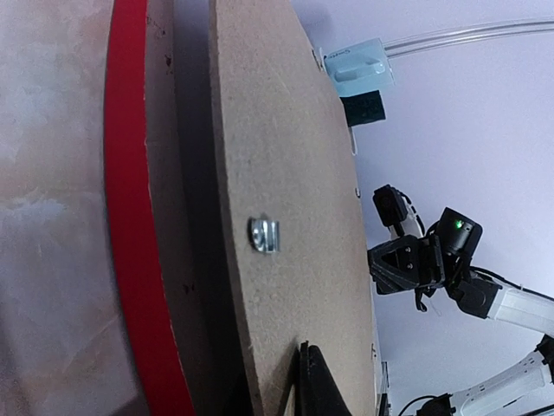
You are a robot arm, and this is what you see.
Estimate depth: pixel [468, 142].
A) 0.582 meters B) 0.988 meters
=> A
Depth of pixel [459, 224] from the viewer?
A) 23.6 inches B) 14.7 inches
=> B
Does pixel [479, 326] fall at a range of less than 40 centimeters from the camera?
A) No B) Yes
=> A
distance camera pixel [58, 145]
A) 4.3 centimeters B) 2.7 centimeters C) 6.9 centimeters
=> C
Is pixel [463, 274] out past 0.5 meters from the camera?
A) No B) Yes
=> A
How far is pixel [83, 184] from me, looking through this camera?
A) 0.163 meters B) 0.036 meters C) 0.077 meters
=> C
